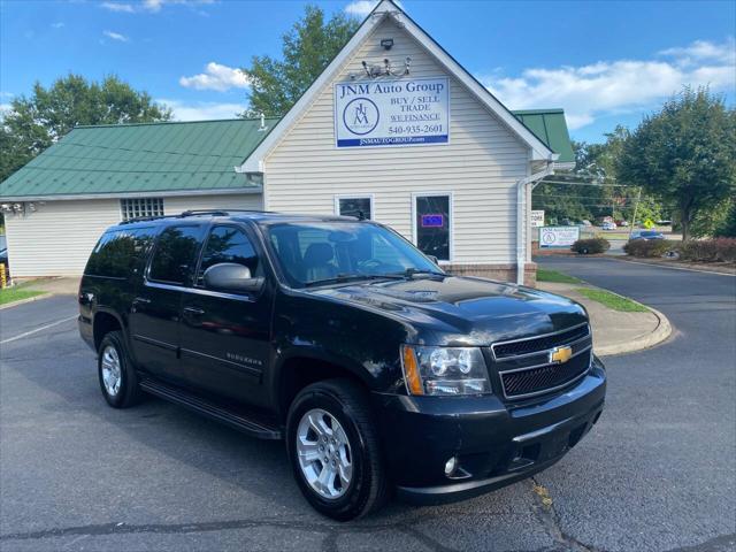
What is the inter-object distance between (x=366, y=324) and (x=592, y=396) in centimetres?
154

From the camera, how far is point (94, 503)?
3660 millimetres

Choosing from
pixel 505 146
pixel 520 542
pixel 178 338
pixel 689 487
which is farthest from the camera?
pixel 505 146

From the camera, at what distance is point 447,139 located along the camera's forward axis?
41.4 feet

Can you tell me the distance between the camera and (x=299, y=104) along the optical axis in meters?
12.8

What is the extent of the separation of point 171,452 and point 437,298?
103 inches

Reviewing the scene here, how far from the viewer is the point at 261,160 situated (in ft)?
42.5

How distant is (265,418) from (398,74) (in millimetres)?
10507

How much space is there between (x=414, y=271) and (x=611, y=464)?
81.4 inches

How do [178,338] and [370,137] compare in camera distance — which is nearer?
[178,338]

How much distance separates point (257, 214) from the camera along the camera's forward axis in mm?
4504

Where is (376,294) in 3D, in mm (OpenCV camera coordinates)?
(55, 121, 3496)

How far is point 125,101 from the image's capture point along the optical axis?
50.8 metres

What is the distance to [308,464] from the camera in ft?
11.3

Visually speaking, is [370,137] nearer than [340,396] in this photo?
No

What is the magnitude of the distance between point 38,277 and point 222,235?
1784cm

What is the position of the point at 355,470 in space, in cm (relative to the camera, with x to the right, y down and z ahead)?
(-7, 110, 309)

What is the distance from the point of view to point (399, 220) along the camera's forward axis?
13.0 metres

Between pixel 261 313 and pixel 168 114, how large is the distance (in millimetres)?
55338

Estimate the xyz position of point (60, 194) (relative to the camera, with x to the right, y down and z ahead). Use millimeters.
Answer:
(-10291, -2712, 18297)

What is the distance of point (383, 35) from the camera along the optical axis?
12.5m

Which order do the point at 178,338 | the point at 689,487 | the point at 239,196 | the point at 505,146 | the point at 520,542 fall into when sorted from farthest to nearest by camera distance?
the point at 239,196 → the point at 505,146 → the point at 178,338 → the point at 689,487 → the point at 520,542
